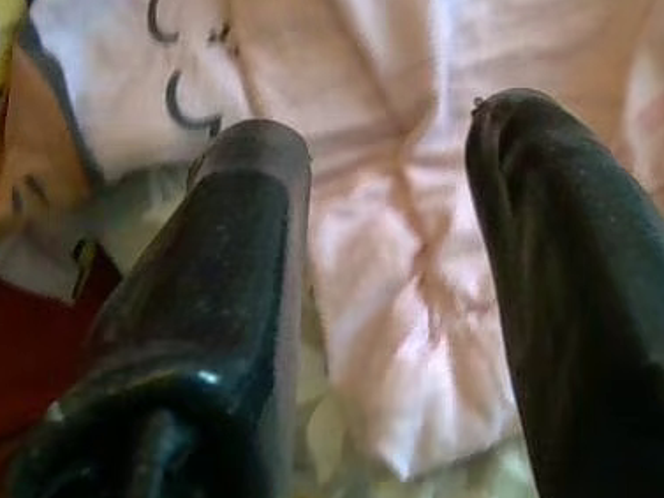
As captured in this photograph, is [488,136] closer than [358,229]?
Yes

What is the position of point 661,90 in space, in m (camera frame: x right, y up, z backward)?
(0.126, 0.061, -0.257)

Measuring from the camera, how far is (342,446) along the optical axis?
0.298 meters

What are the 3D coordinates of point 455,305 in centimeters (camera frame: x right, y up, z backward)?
(4.6, -2.1, -26.4)

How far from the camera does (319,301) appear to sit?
0.284 meters

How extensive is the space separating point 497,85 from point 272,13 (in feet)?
0.332

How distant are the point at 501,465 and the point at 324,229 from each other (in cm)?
11.6

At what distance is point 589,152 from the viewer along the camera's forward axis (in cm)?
7.3

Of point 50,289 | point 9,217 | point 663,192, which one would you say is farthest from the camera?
point 50,289

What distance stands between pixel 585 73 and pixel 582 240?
0.237 meters

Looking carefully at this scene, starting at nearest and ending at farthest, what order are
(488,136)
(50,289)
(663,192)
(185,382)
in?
(185,382)
(488,136)
(663,192)
(50,289)

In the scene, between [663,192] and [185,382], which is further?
[663,192]

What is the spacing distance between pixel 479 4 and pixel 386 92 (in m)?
0.056

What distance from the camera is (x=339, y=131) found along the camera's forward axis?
29.3cm

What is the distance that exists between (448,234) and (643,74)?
9.8 cm

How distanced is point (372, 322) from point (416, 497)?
75mm

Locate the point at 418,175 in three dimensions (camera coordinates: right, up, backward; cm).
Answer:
(3.5, 3.0, -28.4)

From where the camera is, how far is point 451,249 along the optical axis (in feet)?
0.887

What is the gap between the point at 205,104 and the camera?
30.2 cm

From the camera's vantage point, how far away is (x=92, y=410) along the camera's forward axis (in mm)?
69

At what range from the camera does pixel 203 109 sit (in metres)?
0.302

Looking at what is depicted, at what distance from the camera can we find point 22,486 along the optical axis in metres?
0.071

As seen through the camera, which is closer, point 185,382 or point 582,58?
point 185,382
